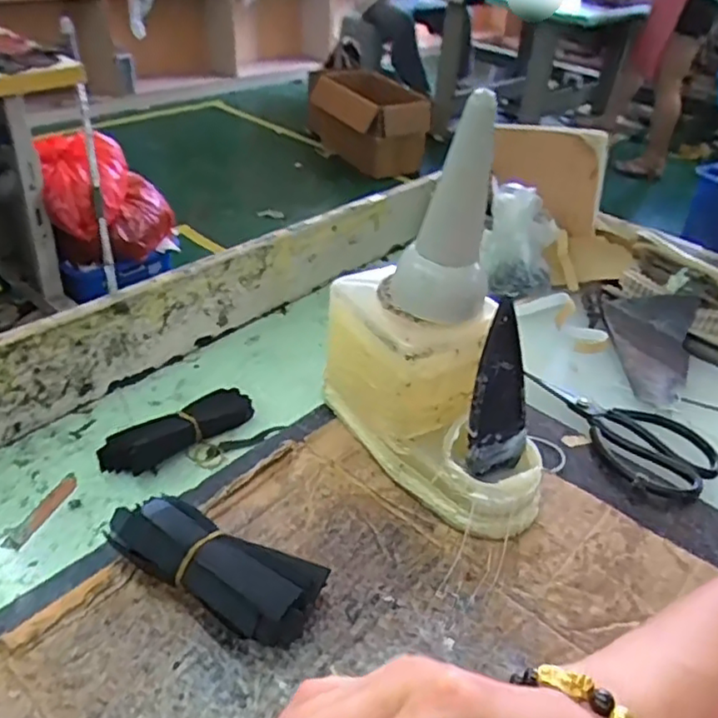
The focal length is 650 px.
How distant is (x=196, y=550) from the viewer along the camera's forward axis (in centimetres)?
39.1

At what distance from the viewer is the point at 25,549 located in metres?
0.473

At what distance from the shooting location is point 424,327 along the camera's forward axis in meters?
0.460

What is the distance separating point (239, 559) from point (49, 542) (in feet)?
0.598

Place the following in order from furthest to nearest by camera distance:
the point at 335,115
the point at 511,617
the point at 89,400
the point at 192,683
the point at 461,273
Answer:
1. the point at 335,115
2. the point at 89,400
3. the point at 461,273
4. the point at 511,617
5. the point at 192,683

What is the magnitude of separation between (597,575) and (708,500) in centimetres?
13.7

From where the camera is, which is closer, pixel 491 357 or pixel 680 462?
pixel 491 357

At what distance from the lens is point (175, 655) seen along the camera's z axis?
1.245 feet

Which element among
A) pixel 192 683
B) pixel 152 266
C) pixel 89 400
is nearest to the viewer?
pixel 192 683

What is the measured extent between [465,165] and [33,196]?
57.48 inches

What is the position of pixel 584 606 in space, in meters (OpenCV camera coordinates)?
(0.147, 0.162, 0.426)

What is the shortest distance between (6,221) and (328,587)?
164.2 cm

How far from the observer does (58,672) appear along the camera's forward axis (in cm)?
36.9

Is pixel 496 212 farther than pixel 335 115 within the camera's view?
No

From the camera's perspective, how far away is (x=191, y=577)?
386 millimetres

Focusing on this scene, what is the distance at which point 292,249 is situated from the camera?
2.356ft

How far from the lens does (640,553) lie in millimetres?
462

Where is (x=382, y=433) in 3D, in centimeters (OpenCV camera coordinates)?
(1.8, 5.8, 50.6)

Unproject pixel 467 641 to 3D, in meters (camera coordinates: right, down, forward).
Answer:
(0.067, 0.174, 0.400)

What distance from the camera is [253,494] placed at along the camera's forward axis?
0.479 metres

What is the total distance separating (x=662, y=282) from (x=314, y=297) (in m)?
0.391

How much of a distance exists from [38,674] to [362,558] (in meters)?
0.203

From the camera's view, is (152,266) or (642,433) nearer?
(642,433)
